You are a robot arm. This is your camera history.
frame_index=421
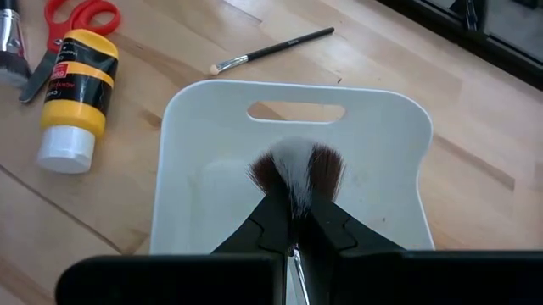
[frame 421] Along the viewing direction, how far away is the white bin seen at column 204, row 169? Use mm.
Estimated at 192mm.
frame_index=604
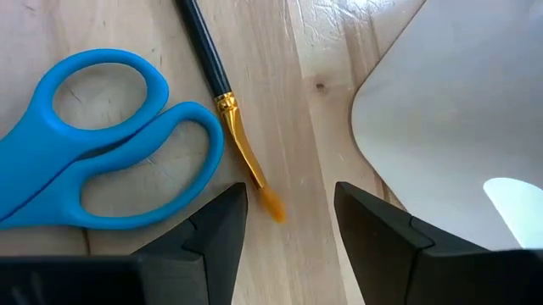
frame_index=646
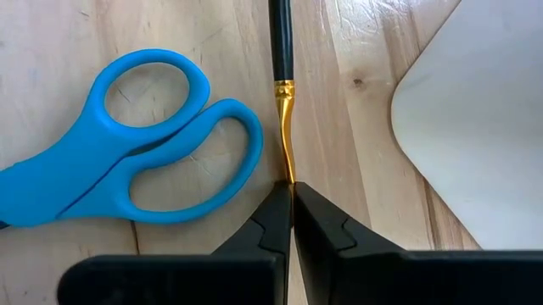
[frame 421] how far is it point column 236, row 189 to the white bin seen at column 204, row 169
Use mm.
Roughly 26mm.
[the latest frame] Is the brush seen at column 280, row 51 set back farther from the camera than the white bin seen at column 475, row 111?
Nope
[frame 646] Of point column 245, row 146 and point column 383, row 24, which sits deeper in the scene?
Point column 383, row 24 is the more distant one.
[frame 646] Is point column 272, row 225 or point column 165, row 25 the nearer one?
Point column 272, row 225 is closest.
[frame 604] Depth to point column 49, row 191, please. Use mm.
Close to 76mm.
